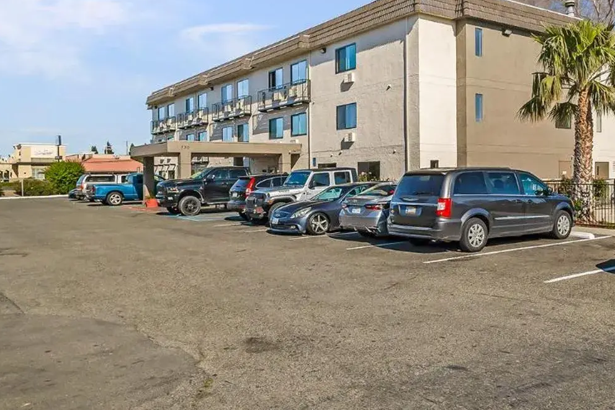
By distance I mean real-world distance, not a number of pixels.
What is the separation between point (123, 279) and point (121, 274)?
0.60 metres

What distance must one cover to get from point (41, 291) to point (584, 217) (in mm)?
14718

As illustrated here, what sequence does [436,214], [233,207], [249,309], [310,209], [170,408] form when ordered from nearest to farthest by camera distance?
[170,408], [249,309], [436,214], [310,209], [233,207]

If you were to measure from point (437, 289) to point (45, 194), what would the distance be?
182 ft

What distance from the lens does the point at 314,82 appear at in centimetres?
3600

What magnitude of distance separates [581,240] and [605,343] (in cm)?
908

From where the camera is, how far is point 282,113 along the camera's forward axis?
4006cm

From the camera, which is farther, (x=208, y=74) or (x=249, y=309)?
(x=208, y=74)

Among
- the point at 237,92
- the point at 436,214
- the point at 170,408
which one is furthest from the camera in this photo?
the point at 237,92

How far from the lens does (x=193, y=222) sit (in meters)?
24.6

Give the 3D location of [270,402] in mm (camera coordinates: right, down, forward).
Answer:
(-253, 1503, 5144)

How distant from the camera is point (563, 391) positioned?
4898 millimetres

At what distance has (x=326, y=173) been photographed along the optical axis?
73.7ft

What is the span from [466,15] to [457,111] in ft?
14.2

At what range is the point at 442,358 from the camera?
5.94 meters

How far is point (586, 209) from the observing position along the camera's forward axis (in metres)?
18.7

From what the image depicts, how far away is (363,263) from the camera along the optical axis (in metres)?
12.1

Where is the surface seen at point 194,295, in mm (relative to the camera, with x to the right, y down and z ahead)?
(-1571, 1290, 9841)

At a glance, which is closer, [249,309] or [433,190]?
[249,309]

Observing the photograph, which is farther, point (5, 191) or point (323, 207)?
point (5, 191)

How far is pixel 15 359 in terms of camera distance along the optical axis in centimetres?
687

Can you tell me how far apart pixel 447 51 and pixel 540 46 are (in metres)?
6.54

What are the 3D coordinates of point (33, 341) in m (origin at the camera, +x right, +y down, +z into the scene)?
(-2.84, 1.44, 7.56)
